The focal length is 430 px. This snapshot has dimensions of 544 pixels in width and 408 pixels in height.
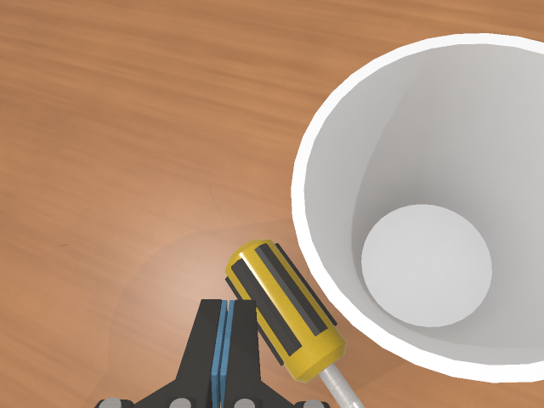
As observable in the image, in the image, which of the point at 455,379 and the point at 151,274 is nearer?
the point at 455,379

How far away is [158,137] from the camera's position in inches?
8.59

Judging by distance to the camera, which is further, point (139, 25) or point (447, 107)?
point (139, 25)

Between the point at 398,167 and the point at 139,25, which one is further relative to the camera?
the point at 139,25

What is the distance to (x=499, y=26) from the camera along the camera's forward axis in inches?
7.83

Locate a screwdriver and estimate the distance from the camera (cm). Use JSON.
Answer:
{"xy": [291, 316], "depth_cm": 15.2}

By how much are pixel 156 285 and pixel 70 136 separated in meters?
0.099

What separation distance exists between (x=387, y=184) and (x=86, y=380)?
149mm

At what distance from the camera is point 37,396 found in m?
0.187

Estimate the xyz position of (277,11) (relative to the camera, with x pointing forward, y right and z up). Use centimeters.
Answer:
(22.9, 0.3, 10.2)

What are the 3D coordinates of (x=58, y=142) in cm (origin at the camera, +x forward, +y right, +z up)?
(23.0, -11.4, 3.3)

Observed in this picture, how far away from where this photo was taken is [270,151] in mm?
202

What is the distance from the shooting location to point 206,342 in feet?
0.380

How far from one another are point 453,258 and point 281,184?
3.06 inches

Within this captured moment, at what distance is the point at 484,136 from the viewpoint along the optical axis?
0.128m

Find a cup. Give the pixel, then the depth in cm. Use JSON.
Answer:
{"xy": [433, 204], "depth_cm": 17.4}

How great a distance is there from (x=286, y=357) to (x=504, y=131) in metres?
0.100

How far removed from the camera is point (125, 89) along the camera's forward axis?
0.233 meters

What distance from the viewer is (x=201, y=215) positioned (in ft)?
0.653
